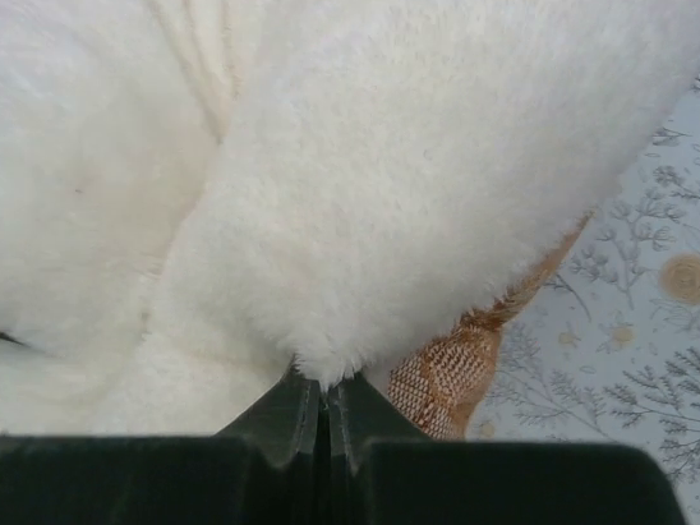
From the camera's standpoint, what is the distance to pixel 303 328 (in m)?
0.113

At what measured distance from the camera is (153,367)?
138 millimetres

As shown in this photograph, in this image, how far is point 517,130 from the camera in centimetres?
11.4

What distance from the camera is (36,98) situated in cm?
16.5

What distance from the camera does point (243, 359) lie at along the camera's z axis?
0.129 meters

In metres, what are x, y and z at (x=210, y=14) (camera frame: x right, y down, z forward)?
(-0.050, -0.088, 0.180)

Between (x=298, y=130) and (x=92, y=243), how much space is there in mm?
83

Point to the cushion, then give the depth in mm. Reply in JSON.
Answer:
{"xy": [369, 165], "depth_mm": 120}

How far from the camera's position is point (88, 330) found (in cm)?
16.1

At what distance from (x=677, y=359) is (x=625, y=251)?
9.2 cm

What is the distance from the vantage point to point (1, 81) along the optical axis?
165 mm

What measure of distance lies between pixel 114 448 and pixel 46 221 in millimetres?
151

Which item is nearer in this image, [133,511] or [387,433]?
[133,511]

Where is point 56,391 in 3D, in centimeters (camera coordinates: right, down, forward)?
(-10.1, 4.5, 16.7)

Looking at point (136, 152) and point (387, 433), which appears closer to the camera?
point (387, 433)

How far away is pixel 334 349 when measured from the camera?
0.355 ft

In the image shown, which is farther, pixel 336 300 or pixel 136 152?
pixel 136 152

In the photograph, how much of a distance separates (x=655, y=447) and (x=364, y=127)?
0.382 metres
